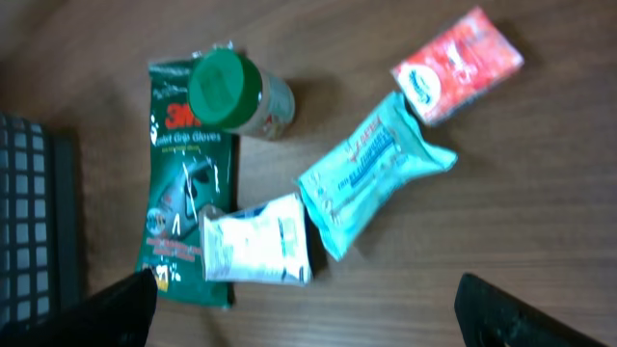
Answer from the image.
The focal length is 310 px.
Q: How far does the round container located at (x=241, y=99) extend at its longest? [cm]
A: 9.9
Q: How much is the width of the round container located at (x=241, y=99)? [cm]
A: 6.1
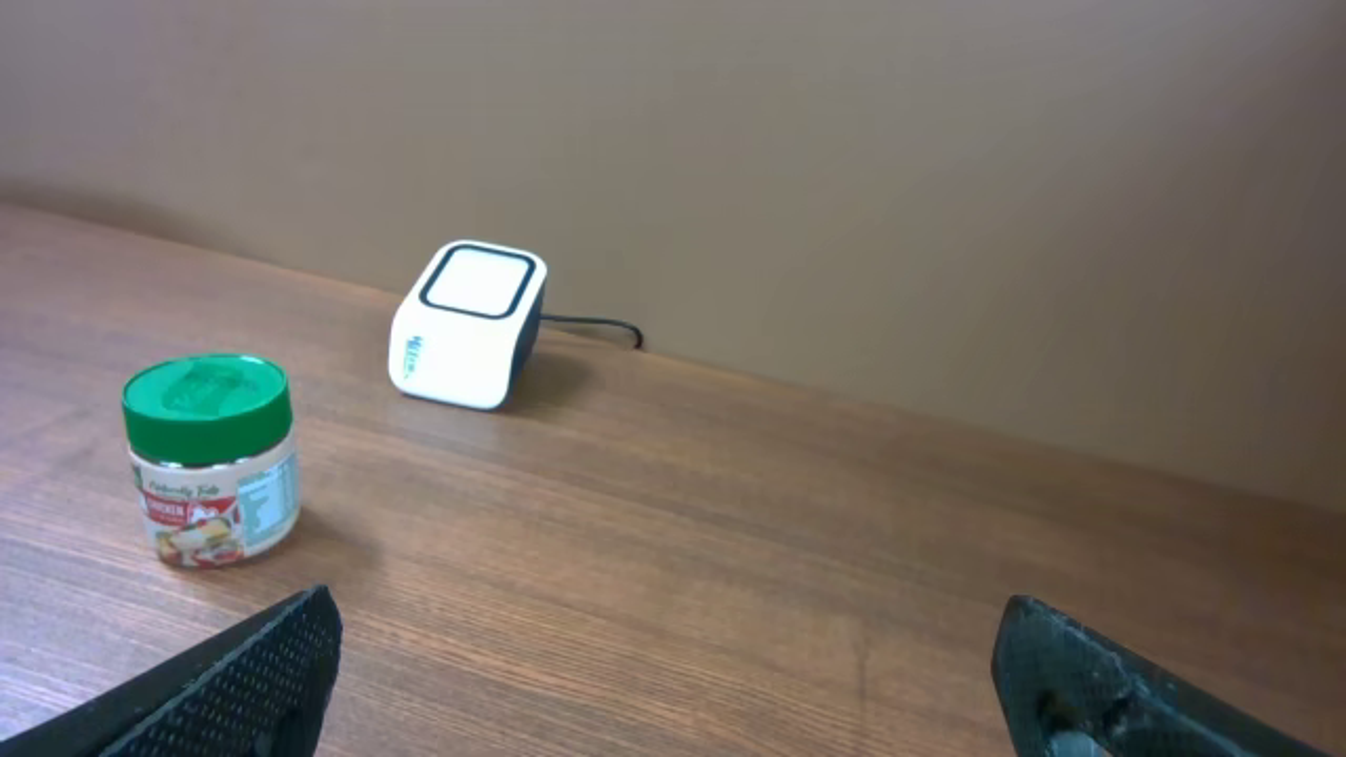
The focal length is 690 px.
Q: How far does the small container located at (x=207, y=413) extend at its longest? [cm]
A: 9.8
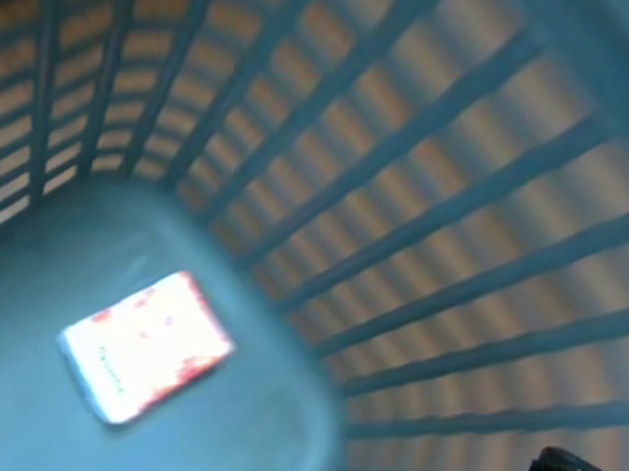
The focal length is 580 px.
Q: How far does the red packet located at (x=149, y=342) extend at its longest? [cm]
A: 7.7
